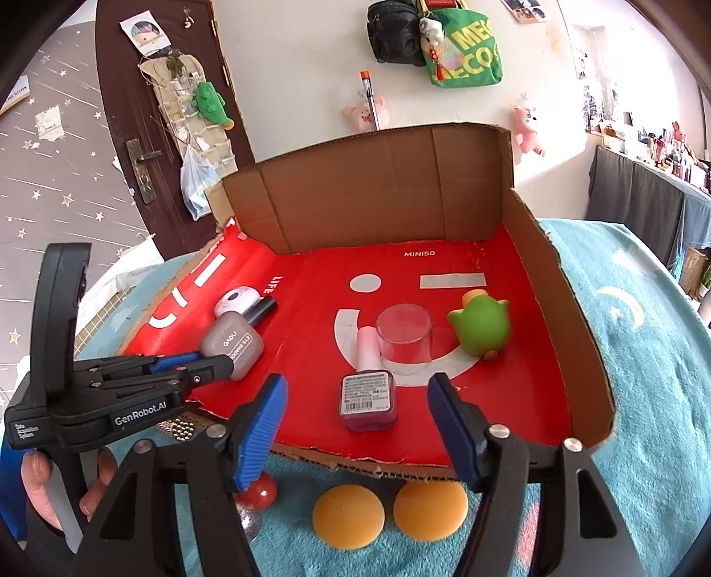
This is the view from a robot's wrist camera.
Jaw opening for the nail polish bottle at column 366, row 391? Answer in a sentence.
The true width of the nail polish bottle at column 366, row 391 is 3.2cm.
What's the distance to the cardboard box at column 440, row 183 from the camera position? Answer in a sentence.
The cardboard box at column 440, row 183 has a depth from the camera of 26.1cm.
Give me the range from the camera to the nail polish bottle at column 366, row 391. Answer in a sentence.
Relative to the camera, the nail polish bottle at column 366, row 391 sits at a depth of 16.1cm.
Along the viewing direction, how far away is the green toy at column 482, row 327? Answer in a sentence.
The green toy at column 482, row 327 appears at a camera distance of 16.9cm.
